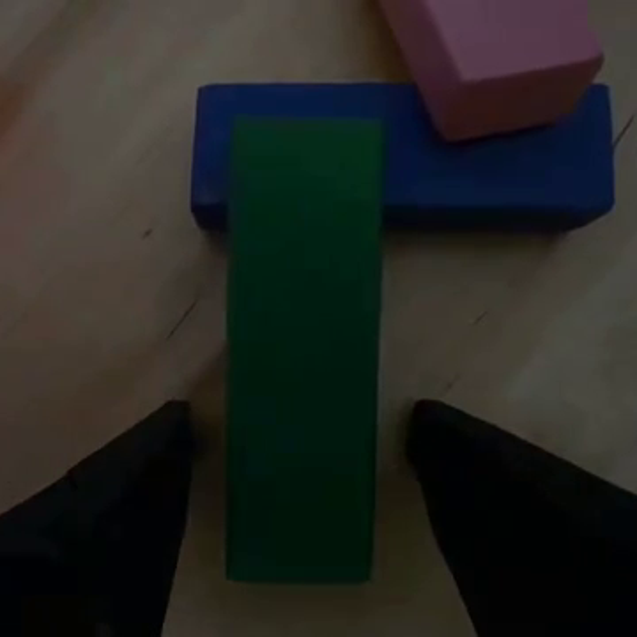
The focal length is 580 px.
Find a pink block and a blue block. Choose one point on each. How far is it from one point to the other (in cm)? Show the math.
Pink block: at (487, 52), depth: about 9.0 cm
Blue block: at (480, 168), depth: about 10.3 cm
Difference across the image: about 1.6 cm
Depth difference = 10.3 - 9.0 = 1.3 cm
Distance = sqrt(difference across the image^2 + depth difference^2) = sqrt(1.6^2 + 1.3^2) = 2.1 cm
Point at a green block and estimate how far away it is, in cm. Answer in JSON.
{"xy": [299, 319], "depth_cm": 9.1}
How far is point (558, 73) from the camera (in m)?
0.091
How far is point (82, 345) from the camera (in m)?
0.118
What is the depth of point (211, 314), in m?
0.117
